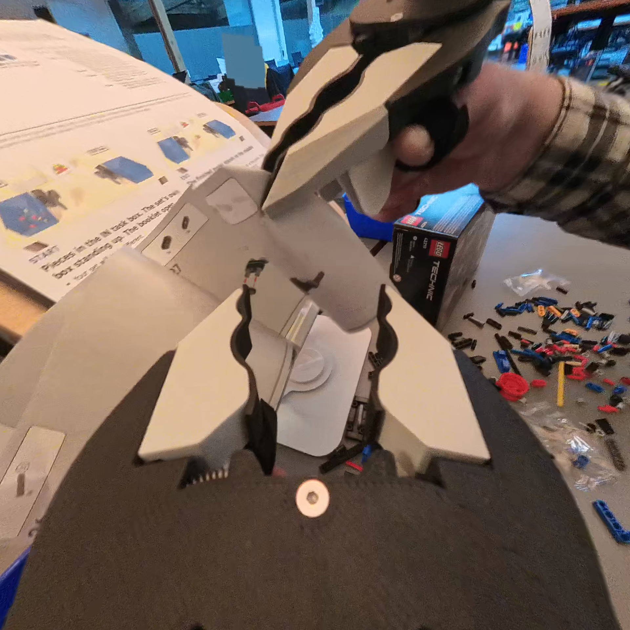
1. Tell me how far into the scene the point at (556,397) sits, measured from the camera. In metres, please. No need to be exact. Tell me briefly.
It's about 0.33 m away.
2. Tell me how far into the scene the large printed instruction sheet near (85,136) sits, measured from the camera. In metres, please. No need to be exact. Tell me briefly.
It's about 0.21 m away.
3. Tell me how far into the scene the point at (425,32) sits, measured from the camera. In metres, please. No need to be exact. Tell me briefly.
It's about 0.12 m away.
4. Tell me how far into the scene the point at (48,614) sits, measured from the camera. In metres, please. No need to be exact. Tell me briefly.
It's about 0.04 m away.
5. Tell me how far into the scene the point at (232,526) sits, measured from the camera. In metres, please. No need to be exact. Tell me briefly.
It's about 0.05 m away.
